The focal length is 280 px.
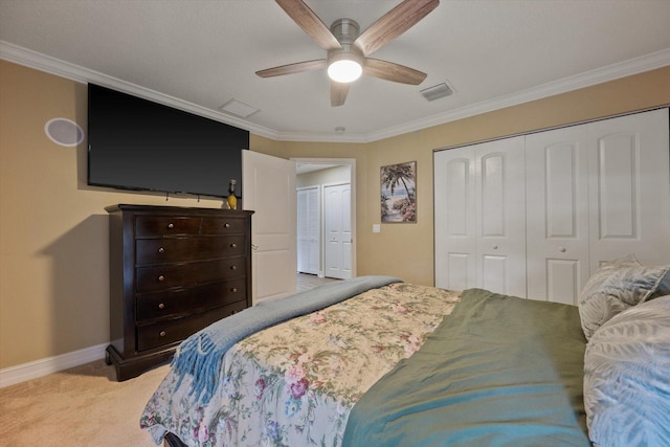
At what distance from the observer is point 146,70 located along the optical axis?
2357mm

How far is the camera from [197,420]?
111 cm

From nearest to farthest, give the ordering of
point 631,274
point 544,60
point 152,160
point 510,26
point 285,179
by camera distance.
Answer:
point 631,274
point 510,26
point 544,60
point 152,160
point 285,179

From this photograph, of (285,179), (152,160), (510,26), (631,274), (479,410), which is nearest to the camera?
(479,410)

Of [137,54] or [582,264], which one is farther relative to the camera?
[582,264]

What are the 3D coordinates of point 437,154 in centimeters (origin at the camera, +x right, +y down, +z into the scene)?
(122, -83, 340)

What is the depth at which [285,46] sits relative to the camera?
2.05 meters

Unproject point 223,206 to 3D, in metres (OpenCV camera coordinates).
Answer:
(-1.30, -0.20, 3.31)

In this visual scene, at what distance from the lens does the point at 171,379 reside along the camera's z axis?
1256mm

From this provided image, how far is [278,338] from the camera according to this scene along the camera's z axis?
1.15m

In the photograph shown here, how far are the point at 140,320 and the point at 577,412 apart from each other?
2.53m

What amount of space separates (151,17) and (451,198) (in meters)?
3.09

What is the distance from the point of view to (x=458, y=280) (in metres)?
3.24

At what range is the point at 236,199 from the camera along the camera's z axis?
10.7 feet

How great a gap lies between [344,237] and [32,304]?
457 cm

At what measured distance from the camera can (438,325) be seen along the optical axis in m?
1.32

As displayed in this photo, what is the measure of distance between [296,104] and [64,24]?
5.83 ft

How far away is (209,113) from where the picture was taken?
10.4 feet

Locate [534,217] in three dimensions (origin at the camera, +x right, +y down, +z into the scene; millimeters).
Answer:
(1942, -61, 2766)

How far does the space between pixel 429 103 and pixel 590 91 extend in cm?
136

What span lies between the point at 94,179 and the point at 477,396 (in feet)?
9.84

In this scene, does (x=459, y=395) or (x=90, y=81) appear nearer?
(x=459, y=395)

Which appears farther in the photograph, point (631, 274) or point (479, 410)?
point (631, 274)
